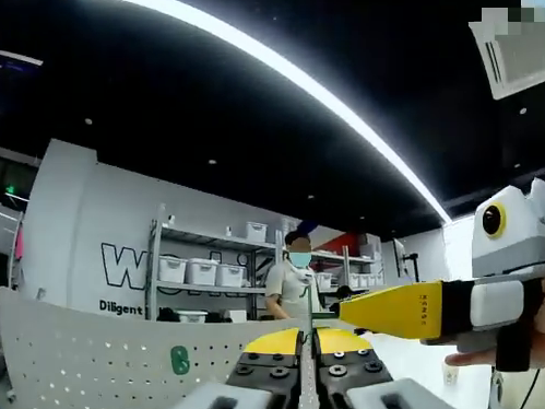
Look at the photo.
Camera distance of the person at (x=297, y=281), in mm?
Approximately 1692 millimeters.
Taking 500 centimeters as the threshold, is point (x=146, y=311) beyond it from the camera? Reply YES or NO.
NO
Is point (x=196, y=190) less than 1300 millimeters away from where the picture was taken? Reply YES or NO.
NO
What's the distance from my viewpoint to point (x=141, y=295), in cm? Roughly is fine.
Its depth is about 222 centimeters.
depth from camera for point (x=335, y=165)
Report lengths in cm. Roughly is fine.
Around 287 centimeters.
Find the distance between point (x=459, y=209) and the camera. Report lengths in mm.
I'd say 3966 millimeters.
